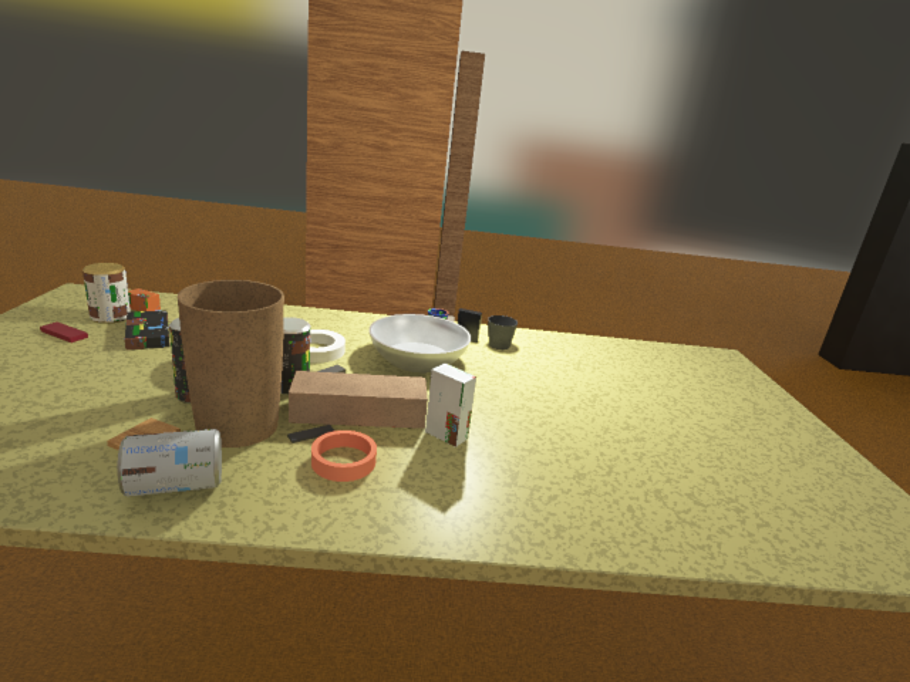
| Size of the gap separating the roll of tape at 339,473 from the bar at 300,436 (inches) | 1.1 |
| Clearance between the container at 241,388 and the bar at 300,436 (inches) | 0.9 |
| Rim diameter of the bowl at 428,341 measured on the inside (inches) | 7.8 |
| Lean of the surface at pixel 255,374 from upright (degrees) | 3 |
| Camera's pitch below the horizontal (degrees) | 23 |
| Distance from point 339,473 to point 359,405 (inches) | 5.8 |
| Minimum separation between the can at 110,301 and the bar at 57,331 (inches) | 2.1 |
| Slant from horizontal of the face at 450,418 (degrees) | 90 |
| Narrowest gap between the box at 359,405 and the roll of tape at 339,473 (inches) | 2.1 |
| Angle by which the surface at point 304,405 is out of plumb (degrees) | 0 |
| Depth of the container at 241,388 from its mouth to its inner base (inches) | 8.1 |
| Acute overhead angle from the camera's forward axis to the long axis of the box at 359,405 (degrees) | 82 |
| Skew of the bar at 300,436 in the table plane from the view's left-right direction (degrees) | 35 |
